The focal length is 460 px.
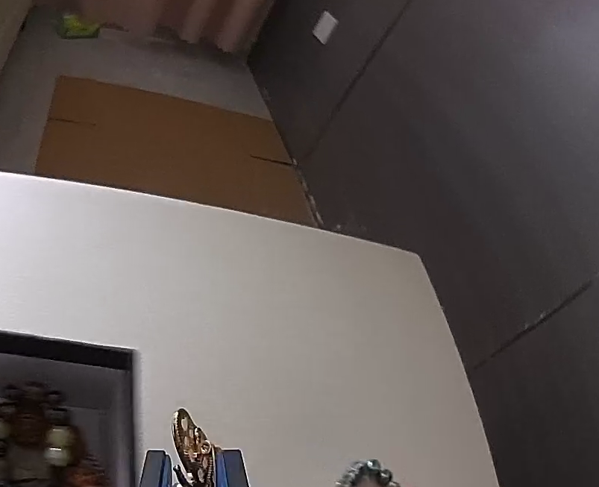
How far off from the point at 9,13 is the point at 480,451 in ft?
3.466

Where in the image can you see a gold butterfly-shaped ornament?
(191, 443)

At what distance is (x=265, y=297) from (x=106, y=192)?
0.403 feet

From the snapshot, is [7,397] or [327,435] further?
[327,435]

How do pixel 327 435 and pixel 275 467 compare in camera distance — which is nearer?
pixel 275 467

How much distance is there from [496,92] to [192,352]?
0.756 meters

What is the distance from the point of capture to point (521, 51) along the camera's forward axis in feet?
2.342

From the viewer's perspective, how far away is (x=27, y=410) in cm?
13.4

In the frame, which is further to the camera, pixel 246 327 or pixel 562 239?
pixel 562 239

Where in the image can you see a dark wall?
(560,126)

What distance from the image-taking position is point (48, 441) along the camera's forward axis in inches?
5.19

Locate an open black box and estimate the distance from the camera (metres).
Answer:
(1, 344), 0.132 metres

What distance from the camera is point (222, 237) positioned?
0.989 ft

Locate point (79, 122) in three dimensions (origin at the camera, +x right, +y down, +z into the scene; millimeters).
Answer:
(-511, -317, 1006)

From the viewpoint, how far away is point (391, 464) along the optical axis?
9.94 inches

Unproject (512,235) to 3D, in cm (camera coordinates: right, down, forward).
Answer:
(35.1, -2.9, 70.2)

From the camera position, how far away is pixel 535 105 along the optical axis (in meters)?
0.687

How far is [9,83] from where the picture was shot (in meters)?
0.990

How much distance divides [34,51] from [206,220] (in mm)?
1247

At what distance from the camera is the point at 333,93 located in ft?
3.923
